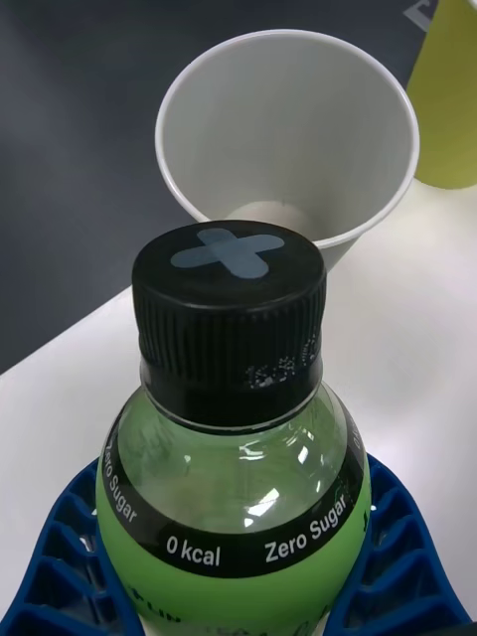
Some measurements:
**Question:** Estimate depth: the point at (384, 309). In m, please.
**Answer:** 0.508 metres

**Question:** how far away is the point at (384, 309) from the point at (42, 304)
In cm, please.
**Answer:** 114.3 centimetres

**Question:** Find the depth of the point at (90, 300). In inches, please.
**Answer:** 51.0 inches

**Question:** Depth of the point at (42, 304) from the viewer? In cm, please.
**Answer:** 128.7 centimetres

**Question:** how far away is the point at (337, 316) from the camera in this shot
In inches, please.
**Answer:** 19.9 inches

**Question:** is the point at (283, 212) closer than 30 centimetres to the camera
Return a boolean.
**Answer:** false

